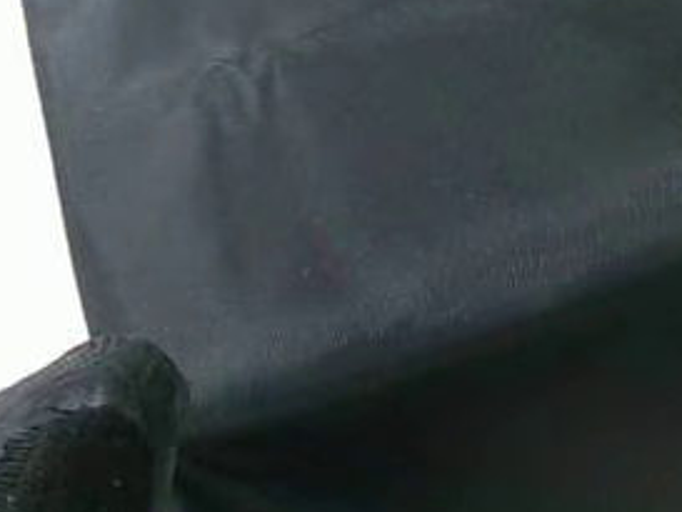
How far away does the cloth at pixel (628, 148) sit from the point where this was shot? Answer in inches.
Approximately 6.8in.

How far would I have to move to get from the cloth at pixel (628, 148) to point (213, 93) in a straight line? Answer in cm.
Roughly 7.8cm.

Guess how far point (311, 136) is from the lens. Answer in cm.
18.5cm or so.

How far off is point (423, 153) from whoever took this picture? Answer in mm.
I'd say 179mm.

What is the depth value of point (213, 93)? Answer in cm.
The camera is 19.5cm from point (213, 93).

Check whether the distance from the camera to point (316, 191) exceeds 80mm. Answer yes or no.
yes

